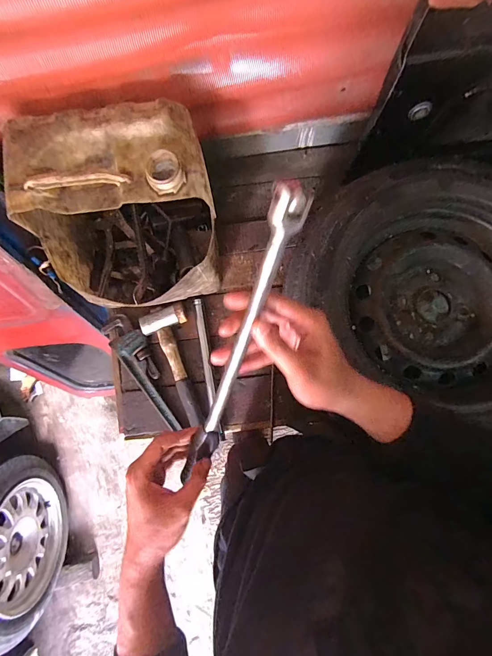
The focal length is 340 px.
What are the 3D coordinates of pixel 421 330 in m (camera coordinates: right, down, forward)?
(0.325, 0.005, 0.620)

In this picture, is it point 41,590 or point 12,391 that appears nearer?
point 41,590

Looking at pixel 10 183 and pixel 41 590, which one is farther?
pixel 41 590

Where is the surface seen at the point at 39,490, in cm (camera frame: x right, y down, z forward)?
(-77.1, 60.9, 125.4)

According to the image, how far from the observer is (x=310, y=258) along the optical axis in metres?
0.577

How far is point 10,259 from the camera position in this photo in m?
0.554

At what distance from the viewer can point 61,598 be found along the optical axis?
132.2 centimetres

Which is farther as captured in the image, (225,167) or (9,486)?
(9,486)

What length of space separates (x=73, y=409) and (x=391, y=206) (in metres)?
1.420

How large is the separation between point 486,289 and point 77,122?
728mm

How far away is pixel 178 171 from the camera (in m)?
0.478

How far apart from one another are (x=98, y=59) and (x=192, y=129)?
0.149 m

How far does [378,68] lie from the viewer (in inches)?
21.91

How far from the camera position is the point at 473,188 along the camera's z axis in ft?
1.910

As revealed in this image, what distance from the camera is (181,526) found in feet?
1.138

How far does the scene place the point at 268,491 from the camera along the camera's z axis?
0.398 m

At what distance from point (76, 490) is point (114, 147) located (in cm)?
141.3

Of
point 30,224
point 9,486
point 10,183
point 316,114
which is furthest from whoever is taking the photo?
point 9,486

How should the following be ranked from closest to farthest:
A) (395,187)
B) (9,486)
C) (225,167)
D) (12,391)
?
(395,187), (225,167), (9,486), (12,391)

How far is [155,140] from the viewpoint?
0.495 meters

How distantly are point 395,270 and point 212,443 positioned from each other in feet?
1.455

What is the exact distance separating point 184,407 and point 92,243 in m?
0.404

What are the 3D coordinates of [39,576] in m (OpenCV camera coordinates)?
(-0.726, 0.875, 1.179)
